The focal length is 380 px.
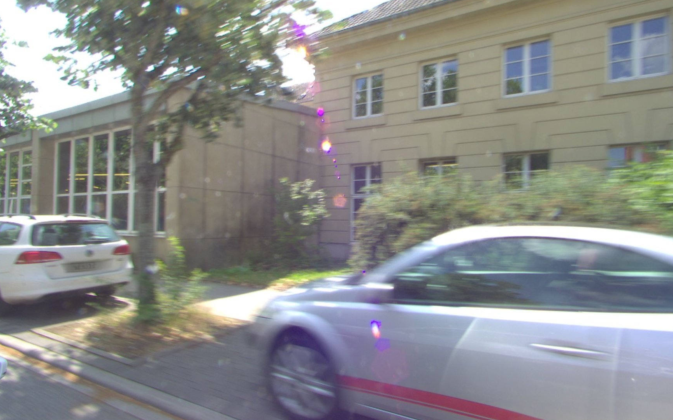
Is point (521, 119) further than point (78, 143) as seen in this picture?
No

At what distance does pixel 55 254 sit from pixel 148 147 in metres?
2.18

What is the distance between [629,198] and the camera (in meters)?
5.62

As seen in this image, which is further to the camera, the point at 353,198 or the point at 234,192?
the point at 353,198

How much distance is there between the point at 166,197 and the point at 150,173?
4.71 m

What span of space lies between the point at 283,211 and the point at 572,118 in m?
8.22

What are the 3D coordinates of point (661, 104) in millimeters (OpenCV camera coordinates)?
(7970, -2481, 9186)

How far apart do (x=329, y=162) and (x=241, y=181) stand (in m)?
4.17

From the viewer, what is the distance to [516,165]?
1360 cm

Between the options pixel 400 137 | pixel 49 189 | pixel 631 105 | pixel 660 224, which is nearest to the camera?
pixel 660 224

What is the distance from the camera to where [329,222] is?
14.2 meters

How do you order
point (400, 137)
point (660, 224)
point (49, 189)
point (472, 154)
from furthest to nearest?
point (49, 189) → point (400, 137) → point (472, 154) → point (660, 224)

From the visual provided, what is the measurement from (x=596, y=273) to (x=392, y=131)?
1052 centimetres

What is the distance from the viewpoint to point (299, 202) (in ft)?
35.2

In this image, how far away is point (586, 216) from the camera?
5196 millimetres

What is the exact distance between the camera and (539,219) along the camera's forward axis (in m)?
5.91

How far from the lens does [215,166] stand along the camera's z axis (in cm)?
1029

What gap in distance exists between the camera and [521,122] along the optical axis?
35.6ft

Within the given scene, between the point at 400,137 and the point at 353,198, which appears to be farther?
the point at 353,198

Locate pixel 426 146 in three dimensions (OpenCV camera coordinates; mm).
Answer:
(2935, -1981, 12349)

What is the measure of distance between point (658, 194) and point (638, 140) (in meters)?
4.03

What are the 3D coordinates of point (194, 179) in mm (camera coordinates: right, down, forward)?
(-3590, -748, 9727)

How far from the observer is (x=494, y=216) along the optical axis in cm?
650
